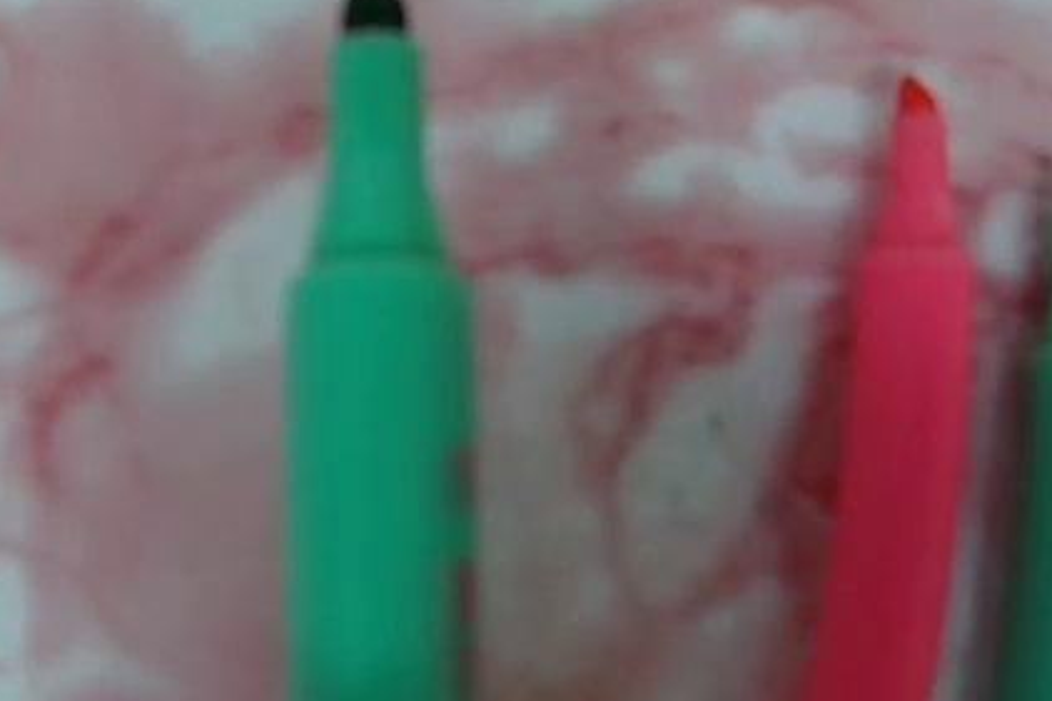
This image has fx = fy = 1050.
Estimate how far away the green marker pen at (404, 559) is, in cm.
7.6
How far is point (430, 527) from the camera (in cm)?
7.2
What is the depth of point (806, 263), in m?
0.126
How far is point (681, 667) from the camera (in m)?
0.117
